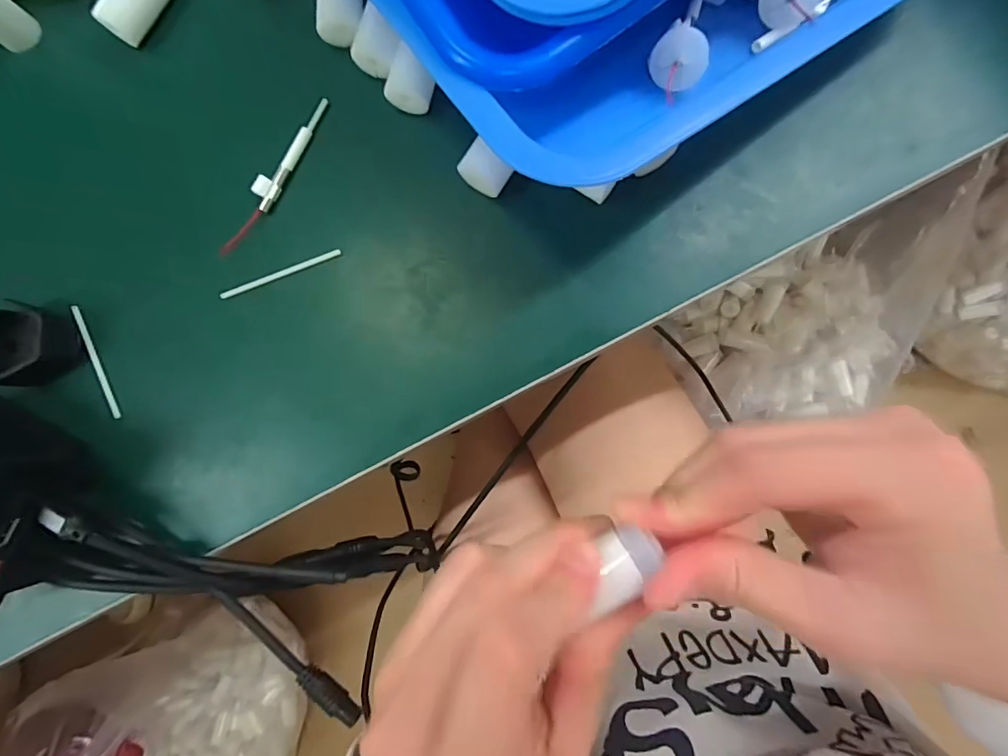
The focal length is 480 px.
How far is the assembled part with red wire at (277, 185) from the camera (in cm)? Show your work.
Endpoints: (324, 97), (225, 256)
Physical size: about 8.8 cm
Size in the image = sqrt((324 - 225)^2 + (256 - 97)^2) = 187 px
Distance = focal length * physical size / size in the image = 480 * 8.8 / 187 = 22.6 cm
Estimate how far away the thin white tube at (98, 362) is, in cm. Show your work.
Endpoints: (73, 304), (118, 419)
Physical size: about 5.9 cm
Size in the image = sqrt((118 - 73)^2 + (419 - 304)^2) = 123 px
Distance = focal length * physical size / size in the image = 480 * 5.9 / 123 = 23.0 cm
